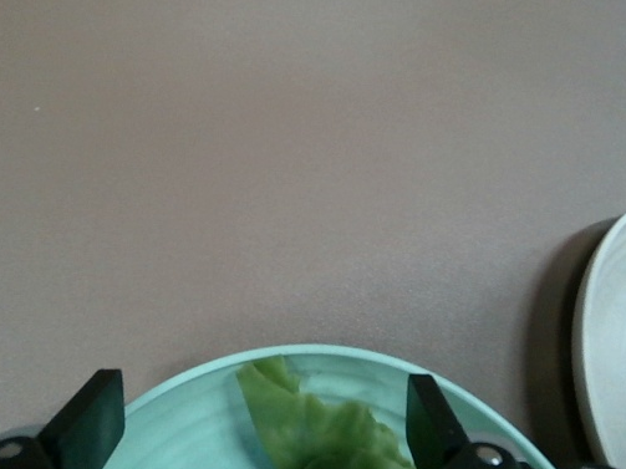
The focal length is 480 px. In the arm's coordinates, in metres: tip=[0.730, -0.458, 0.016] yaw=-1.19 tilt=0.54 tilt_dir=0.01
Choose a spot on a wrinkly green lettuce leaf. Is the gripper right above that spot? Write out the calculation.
Wrinkly green lettuce leaf: pixel (337, 457)
Spot straight below the gripper: (266, 396)
Gap right in the image: about 0.022 m
Gap up in the image: about -0.018 m
Image right, in the arm's axes = (cos(yaw), sin(yaw)) = (cos(-1.19), sin(-1.19)) = (0.372, -0.928)
Image up, in the arm's axes = (-sin(yaw), cos(yaw)) = (0.928, 0.372)
Move = gap right * image right + gap up * image up = 0.022 * (0.372, -0.928) + (-0.018) * (0.928, 0.372) = (-0.009, -0.027) m
Goal = tip + move = (0.730, -0.458) + (-0.009, -0.027) = (0.721, -0.485) m
Distance to move = sqrt((-0.009)^2 + (-0.027)^2) = 0.028 m
Lined up (within 0.02 m)? 0.028 >= 0.02, so no
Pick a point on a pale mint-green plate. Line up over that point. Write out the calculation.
Pale mint-green plate: pixel (188, 452)
Spot straight below the gripper: (266, 396)
Gap right in the image: about -0.025 m
Gap up in the image: about -0.017 m
Image right, in the arm's axes = (cos(yaw), sin(yaw)) = (cos(-1.19), sin(-1.19)) = (0.372, -0.928)
Image up, in the arm's axes = (-sin(yaw), cos(yaw)) = (0.928, 0.372)
Move = gap right * image right + gap up * image up = -0.025 * (0.372, -0.928) + (-0.017) * (0.928, 0.372) = (-0.025, 0.017) m
Goal = tip + move = (0.730, -0.458) + (-0.025, 0.017) = (0.705, -0.441) m
Distance to move = sqrt((-0.025)^2 + 0.017^2) = 0.030 m
Lined up already (within 0.02 m)? 0.030 >= 0.02, so no
